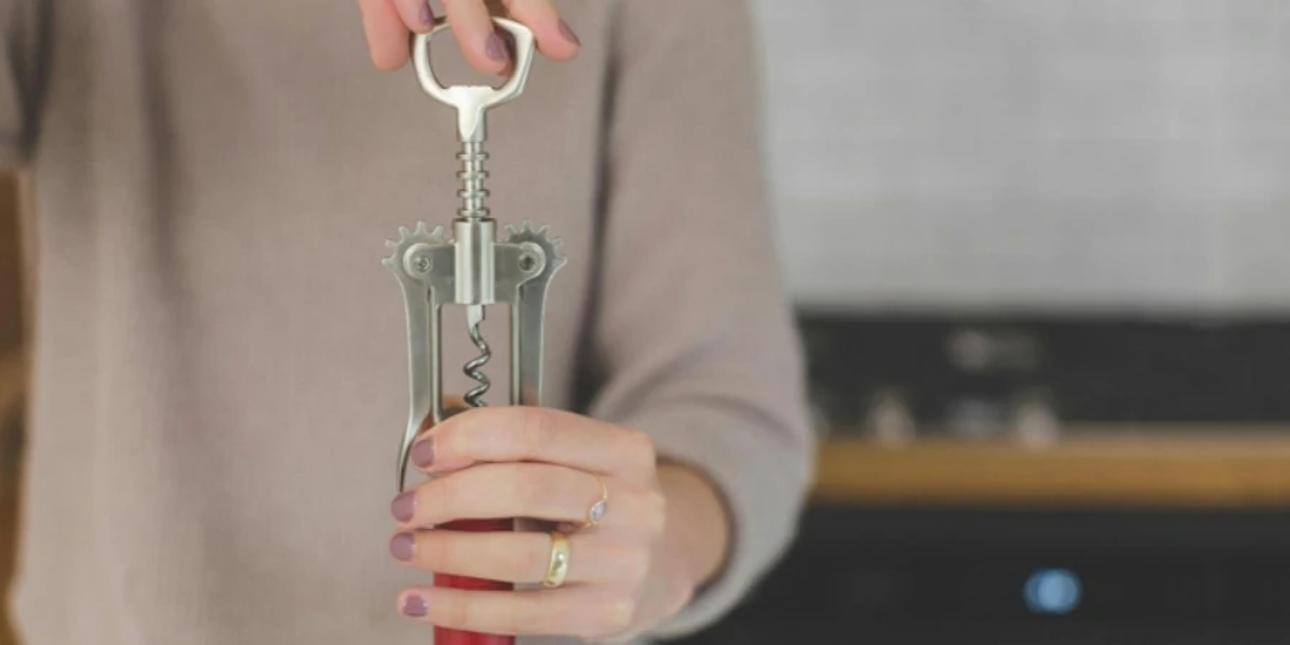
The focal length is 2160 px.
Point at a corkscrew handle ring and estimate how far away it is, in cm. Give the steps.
Location: (475, 93)
Edges: (427, 93), (532, 60)
Size in the image = sqrt((532 - 427)^2 + (93 - 60)^2) = 110 px
Actual size ≈ 3.8 cm
Depth = focal length * actual size / size in the image = 2160 * 3.8 / 110 = 74.6 cm
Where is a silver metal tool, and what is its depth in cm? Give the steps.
Location: (470, 260)
Edges: (402, 488), (496, 19)
Size in the image = sqrt((496 - 402)^2 + (488 - 19)^2) = 478 px
Actual size ≈ 16.6 cm
Depth = focal length * actual size / size in the image = 2160 * 16.6 / 478 = 75.0 cm
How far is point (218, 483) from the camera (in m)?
1.010
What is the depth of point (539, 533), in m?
0.796
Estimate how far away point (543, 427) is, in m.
0.773
